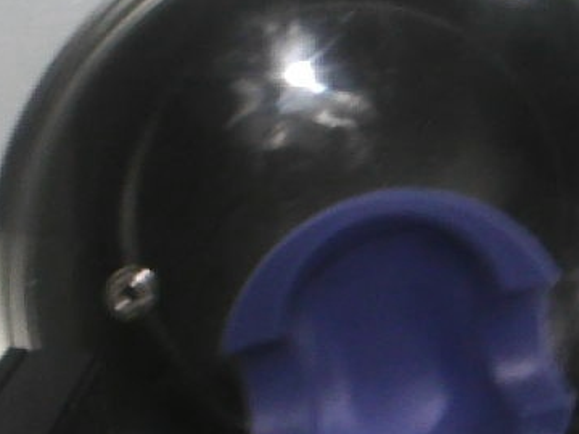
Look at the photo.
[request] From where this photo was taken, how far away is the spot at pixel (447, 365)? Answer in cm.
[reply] around 13.3 cm
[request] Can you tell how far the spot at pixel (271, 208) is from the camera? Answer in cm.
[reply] around 25.6 cm
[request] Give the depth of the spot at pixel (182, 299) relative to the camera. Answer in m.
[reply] around 0.259 m
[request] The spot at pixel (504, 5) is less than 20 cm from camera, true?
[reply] no
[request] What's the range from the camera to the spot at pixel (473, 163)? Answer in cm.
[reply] around 25.5 cm
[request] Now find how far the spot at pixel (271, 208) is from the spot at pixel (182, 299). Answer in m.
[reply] around 0.041 m
